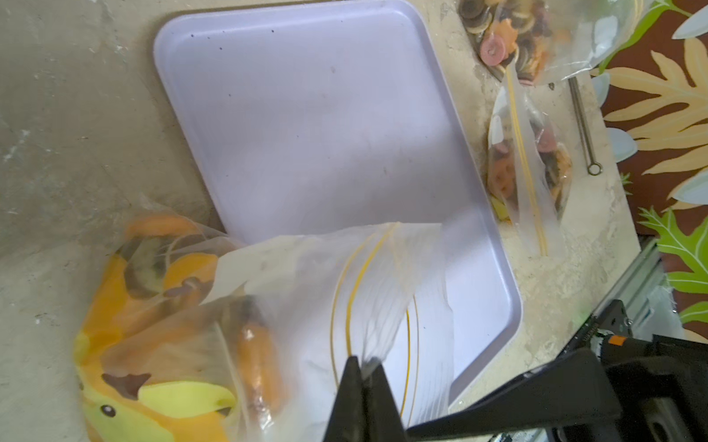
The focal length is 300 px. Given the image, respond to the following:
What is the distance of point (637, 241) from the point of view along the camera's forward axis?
21.44 inches

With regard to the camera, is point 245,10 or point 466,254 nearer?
point 245,10

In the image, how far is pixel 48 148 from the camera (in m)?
0.190

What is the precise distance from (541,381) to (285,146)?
0.733ft

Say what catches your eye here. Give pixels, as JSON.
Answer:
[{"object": "ziploc bag", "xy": [306, 276]}]

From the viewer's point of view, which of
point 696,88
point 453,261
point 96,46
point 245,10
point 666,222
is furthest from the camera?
point 666,222

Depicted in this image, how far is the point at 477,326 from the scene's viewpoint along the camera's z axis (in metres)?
0.338

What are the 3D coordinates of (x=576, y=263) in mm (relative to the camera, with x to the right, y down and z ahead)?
(339, 59, 446)

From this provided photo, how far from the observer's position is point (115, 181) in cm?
20.3

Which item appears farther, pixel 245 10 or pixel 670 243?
pixel 670 243

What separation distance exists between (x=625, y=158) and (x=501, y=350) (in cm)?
50.3

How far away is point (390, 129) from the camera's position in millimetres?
304

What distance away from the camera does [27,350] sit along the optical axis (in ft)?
0.594

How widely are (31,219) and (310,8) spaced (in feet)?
0.824

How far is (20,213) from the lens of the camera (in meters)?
0.182

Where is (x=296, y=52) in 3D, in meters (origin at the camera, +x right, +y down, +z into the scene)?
(-0.051, -0.142, 0.264)

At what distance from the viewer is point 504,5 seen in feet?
1.123

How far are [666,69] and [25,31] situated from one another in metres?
0.802
